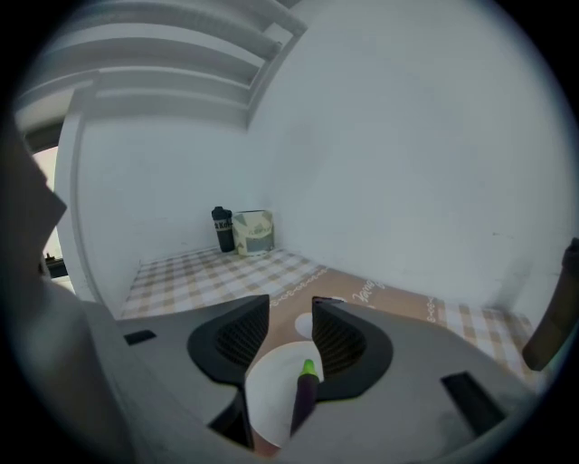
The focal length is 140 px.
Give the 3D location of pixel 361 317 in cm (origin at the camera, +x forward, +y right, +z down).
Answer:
(6.7, 4.2, 5.2)

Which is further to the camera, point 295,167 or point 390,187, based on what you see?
point 295,167

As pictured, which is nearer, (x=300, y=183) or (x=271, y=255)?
(x=300, y=183)

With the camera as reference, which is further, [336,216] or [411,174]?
[336,216]

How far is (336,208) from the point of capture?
407 mm

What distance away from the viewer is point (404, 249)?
0.912ft

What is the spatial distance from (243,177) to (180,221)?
0.435m

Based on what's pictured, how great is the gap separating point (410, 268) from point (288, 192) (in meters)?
0.489

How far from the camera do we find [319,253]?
0.481 metres

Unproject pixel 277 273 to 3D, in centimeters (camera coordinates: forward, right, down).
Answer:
(42.8, -4.3, 13.8)

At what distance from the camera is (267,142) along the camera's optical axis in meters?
0.599

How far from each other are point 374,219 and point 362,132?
241 mm

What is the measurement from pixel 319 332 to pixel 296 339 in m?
0.148

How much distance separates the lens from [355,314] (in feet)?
0.237

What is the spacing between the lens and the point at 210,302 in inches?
10.93

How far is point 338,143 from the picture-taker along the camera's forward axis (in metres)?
0.357

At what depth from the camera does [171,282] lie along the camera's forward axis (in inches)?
13.31
